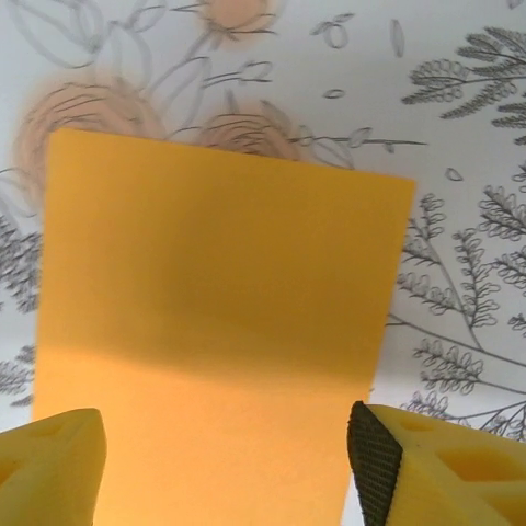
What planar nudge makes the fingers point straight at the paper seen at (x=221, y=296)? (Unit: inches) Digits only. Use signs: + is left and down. 0.1, -0.6
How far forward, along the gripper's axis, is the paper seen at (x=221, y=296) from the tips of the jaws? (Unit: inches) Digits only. 1.3
